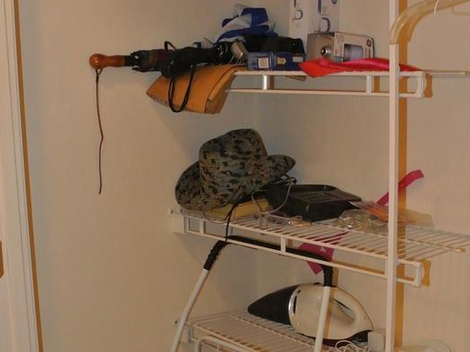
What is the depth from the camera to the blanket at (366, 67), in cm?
156.4
